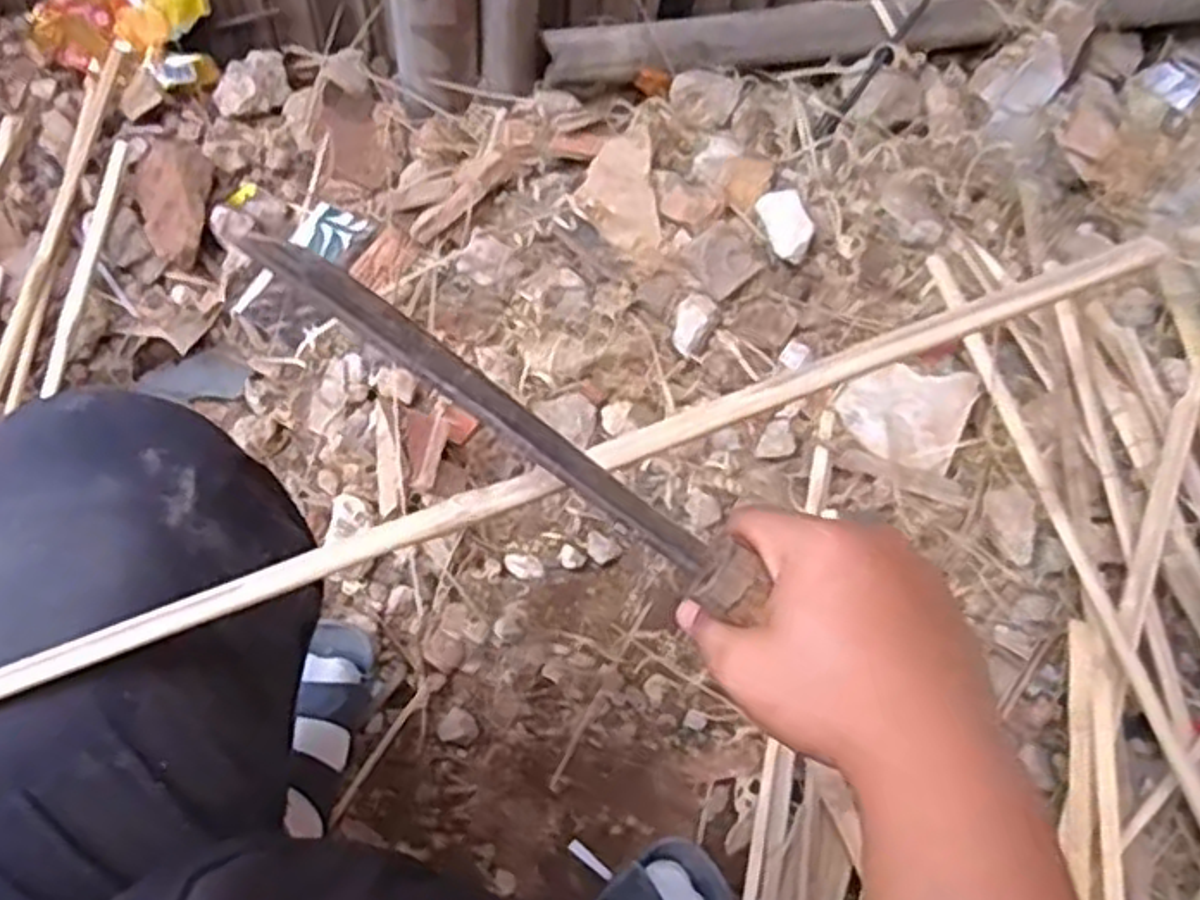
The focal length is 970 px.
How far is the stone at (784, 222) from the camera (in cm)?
85.7
